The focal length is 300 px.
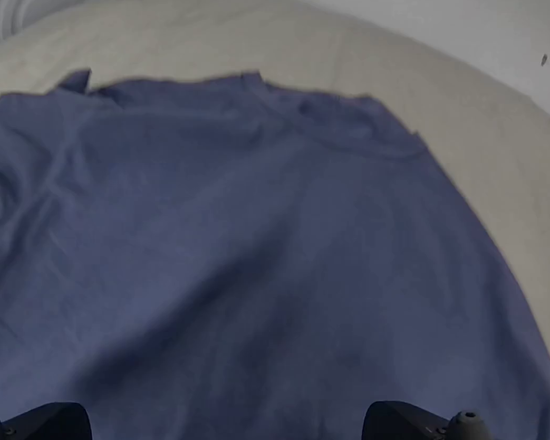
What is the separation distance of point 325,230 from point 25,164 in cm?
23.6

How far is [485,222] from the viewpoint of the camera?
0.23 metres

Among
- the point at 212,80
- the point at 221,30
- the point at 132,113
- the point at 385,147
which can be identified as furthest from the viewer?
the point at 221,30

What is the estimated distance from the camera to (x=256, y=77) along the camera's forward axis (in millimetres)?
306

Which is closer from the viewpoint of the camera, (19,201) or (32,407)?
(32,407)

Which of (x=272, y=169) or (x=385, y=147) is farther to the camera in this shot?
(x=385, y=147)

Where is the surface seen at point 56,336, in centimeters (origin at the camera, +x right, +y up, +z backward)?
(-11.0, -5.7, -11.5)

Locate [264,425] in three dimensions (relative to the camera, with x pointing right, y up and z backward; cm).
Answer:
(-0.2, -9.0, -11.1)

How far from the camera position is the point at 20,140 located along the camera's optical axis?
0.20m

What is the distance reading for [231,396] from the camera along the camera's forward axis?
11.7cm

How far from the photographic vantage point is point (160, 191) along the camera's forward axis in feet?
0.60

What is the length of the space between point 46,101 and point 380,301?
357 mm

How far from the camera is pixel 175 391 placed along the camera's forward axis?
0.11m

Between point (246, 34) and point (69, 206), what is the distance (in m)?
0.38

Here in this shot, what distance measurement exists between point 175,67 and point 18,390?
332 mm

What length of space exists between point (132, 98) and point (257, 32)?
0.916 feet

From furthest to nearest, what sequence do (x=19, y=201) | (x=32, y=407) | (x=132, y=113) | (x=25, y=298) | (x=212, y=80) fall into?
(x=212, y=80) → (x=132, y=113) → (x=19, y=201) → (x=25, y=298) → (x=32, y=407)

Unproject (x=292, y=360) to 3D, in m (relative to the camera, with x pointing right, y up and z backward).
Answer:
(0.010, -0.067, -0.134)

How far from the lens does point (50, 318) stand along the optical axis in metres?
0.12

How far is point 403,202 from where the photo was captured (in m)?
0.22

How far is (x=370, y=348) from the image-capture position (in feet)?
0.47

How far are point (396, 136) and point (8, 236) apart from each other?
332 mm
